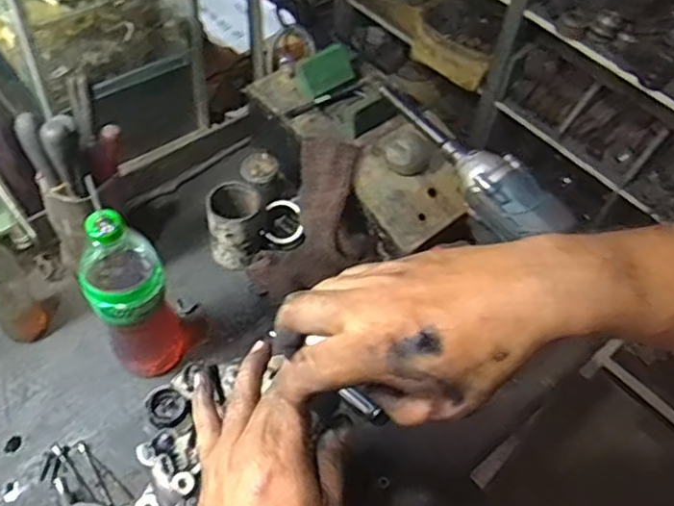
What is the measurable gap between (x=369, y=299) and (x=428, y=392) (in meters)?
0.060

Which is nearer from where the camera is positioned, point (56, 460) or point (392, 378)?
point (392, 378)

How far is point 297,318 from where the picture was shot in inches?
14.63

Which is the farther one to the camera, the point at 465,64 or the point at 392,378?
the point at 465,64

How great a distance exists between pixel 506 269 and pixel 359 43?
1862 millimetres

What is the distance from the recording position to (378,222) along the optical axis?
84.8cm

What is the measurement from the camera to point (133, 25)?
35.05 inches

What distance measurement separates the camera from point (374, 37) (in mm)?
2055

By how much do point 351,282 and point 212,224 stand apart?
47.7cm

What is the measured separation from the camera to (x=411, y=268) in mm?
374

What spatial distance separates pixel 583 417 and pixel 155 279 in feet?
4.771

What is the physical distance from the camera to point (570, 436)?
1766 millimetres

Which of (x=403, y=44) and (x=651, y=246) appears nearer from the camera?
(x=651, y=246)

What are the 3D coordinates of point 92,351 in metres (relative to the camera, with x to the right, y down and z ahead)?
(-0.300, 0.121, 0.793)

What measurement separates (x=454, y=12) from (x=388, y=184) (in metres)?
1.063

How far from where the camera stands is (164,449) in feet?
1.622

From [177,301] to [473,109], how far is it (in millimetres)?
1291

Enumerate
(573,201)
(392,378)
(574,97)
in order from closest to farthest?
1. (392,378)
2. (574,97)
3. (573,201)

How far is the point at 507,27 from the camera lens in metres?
1.669

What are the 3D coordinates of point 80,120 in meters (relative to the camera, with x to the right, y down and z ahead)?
(-0.289, -0.149, 0.727)

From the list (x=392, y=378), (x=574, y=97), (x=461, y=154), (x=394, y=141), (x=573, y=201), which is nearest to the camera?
(x=392, y=378)

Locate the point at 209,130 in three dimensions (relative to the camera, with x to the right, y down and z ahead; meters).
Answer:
(-0.202, -0.194, 1.022)
